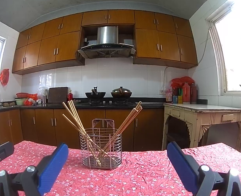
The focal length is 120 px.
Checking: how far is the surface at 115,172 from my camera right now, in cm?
About 34.8 centimetres.
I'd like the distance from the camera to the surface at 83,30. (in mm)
Close to 1825 millimetres.
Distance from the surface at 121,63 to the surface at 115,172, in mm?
About 1948 millimetres.
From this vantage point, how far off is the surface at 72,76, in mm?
The depth is 2080 millimetres.
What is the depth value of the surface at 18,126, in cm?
Its depth is about 141.0 centimetres.
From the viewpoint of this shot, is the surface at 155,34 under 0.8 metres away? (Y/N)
N.
